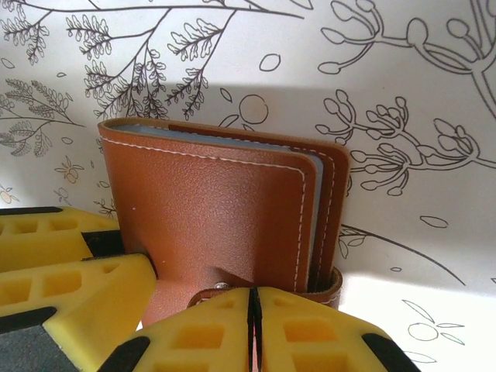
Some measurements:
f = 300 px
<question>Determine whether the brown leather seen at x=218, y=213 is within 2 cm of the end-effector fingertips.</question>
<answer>no</answer>
